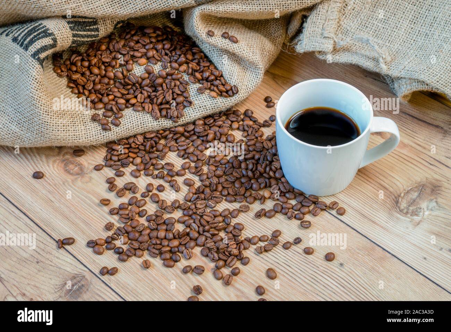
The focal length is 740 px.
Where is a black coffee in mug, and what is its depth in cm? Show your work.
Location: (323, 126)
Opposite edges: (286, 124), (360, 131)
Apparent size = sqrt((360 - 286)^2 + (131 - 124)^2) = 74 px
Real size: about 6.6 cm
Depth = focal length * real size / apparent size = 740 * 6.6 / 74 = 66.0 cm
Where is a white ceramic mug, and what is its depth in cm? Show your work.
Location: (329, 159)
Opposite edges: (300, 189), (356, 88)
Apparent size = sqrt((356 - 300)^2 + (189 - 88)^2) = 115 px
Real size: about 10.1 cm
Depth = focal length * real size / apparent size = 740 * 10.1 / 115 = 65.0 cm
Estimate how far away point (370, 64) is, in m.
0.712
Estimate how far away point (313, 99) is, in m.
0.659
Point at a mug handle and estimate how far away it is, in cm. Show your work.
Location: (383, 145)
Opposite edges: (361, 167), (391, 119)
Apparent size = sqrt((391 - 361)^2 + (167 - 119)^2) = 57 px
Real size: about 4.9 cm
Depth = focal length * real size / apparent size = 740 * 4.9 / 57 = 63.6 cm
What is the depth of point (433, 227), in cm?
65.2
